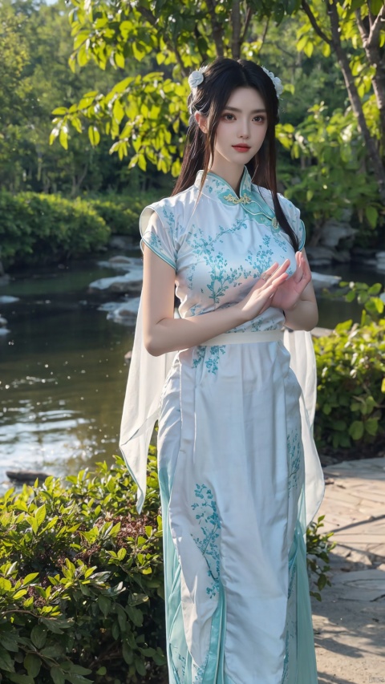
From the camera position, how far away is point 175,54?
4.82 meters

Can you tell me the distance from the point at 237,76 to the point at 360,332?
3994 mm

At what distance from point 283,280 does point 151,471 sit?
1374mm

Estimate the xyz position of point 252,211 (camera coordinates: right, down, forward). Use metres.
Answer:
(0.15, -0.34, 2.20)

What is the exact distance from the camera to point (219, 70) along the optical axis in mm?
2141

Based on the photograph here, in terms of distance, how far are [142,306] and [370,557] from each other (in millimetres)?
2166

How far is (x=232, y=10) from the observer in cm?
442

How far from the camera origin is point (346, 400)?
5.52 m

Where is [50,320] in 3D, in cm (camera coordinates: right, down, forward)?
(-222, -34, 1340)

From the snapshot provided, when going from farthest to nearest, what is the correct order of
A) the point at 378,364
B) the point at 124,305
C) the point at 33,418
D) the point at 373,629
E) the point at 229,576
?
the point at 124,305
the point at 33,418
the point at 378,364
the point at 373,629
the point at 229,576

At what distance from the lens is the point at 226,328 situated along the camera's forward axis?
201 cm

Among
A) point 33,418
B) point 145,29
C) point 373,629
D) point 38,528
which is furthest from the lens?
point 33,418

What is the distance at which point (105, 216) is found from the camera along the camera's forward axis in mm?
25125

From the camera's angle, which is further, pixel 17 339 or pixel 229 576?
pixel 17 339

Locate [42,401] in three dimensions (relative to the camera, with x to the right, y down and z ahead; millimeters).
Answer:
(-1506, 598, 8609)

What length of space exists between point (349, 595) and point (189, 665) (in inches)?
56.8

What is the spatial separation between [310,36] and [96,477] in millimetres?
3579

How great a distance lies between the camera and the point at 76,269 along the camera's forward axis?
67.3ft

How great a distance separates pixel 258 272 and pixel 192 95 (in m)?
0.52

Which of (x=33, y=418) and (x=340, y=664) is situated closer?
(x=340, y=664)

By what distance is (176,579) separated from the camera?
213 cm

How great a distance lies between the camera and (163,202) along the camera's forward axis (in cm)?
216

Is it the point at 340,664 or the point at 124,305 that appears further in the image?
the point at 124,305
